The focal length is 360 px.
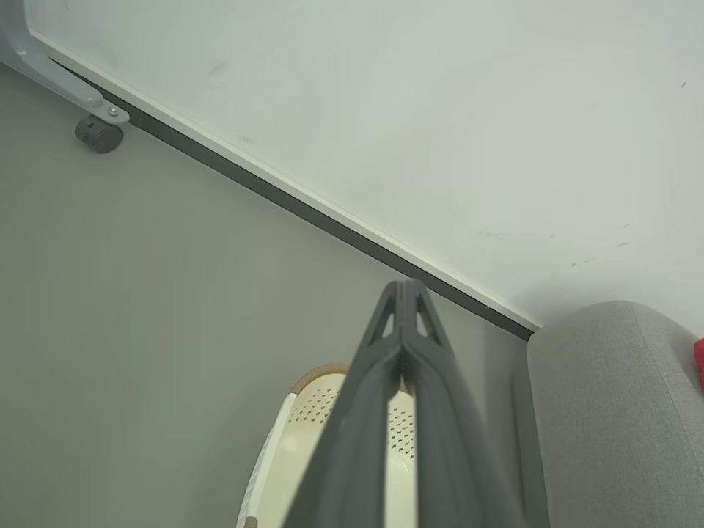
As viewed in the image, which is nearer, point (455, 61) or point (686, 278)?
point (455, 61)

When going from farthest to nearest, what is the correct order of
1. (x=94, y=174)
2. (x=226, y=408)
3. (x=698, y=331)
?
(x=698, y=331), (x=94, y=174), (x=226, y=408)

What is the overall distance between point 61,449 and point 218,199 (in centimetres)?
45.4

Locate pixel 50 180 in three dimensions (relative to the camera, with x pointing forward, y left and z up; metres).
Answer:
(0.579, 0.455, 0.126)

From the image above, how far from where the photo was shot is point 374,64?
554mm

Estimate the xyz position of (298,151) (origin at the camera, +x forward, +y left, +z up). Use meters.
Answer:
(0.679, 0.095, 0.208)

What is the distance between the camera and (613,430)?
1.471ft

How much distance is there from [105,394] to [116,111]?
46.1 cm

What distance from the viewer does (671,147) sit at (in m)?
0.507

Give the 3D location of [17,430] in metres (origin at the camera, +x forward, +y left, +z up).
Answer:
(0.385, 0.350, -0.174)

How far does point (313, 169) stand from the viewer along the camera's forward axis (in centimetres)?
69.7

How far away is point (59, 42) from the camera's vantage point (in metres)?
0.647

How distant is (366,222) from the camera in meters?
0.746

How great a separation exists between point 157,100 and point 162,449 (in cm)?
58.4

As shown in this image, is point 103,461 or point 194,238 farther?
point 194,238

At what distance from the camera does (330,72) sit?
57.9cm

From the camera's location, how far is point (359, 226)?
2.448 ft

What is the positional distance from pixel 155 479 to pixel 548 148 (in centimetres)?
72.7

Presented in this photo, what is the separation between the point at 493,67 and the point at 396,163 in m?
0.219

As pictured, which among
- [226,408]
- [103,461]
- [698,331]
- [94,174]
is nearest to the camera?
[103,461]

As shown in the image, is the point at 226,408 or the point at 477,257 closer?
the point at 226,408

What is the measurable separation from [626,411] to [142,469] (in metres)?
0.639

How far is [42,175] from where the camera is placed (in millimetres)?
579
